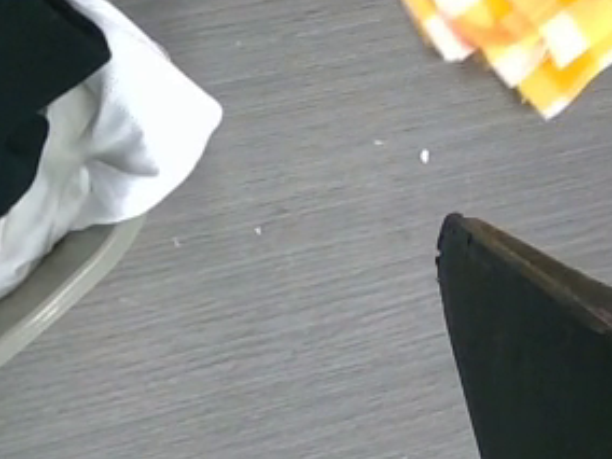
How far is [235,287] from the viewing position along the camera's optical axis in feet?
1.18

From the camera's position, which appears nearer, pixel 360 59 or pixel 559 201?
pixel 360 59

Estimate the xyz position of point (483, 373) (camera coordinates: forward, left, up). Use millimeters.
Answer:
(134, -26, -21)

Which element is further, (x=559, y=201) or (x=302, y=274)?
(x=559, y=201)

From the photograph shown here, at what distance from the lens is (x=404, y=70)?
1.195 feet

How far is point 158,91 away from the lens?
0.26 meters

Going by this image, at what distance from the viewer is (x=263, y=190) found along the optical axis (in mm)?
355

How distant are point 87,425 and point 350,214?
0.14 m

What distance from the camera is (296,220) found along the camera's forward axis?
36.2 cm

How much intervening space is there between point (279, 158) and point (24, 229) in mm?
112

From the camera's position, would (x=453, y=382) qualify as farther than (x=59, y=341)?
Yes

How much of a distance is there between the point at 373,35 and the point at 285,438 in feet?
0.58

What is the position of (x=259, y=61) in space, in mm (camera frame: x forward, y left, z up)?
(345, 19, 69)

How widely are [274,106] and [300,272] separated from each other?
0.07 m

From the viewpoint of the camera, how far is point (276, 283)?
1.194 feet

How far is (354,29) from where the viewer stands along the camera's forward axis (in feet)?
1.16

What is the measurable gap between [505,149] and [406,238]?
0.06 m

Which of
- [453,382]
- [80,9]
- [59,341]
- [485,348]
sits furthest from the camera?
[453,382]

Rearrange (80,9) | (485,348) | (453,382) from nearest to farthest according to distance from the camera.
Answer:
(485,348), (80,9), (453,382)

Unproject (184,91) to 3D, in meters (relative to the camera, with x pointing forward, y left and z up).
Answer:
(0.264, 0.039, 0.044)

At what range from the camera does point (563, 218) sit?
15.74 inches

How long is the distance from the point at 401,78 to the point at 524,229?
9.1 centimetres

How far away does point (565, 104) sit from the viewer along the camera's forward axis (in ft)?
1.25
